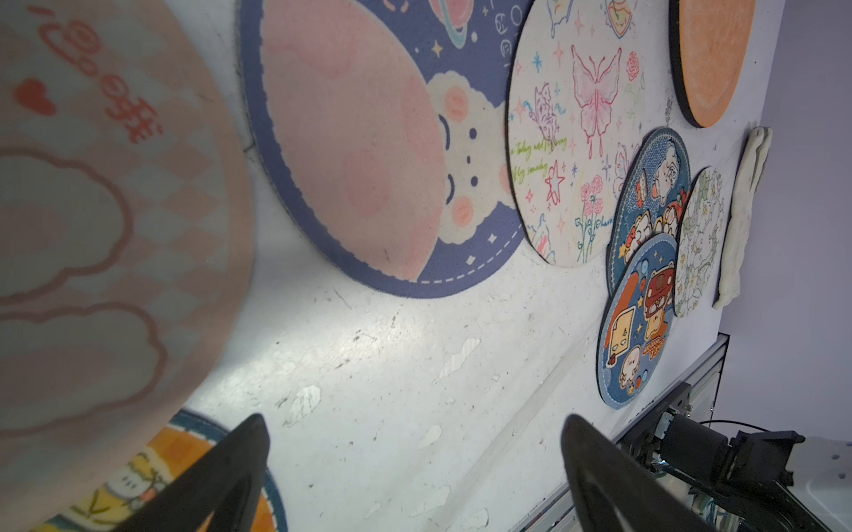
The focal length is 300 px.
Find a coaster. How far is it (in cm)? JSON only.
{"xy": [640, 314], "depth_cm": 31.2}
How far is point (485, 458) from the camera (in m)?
0.209
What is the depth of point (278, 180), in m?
0.111
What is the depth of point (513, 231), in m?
0.185
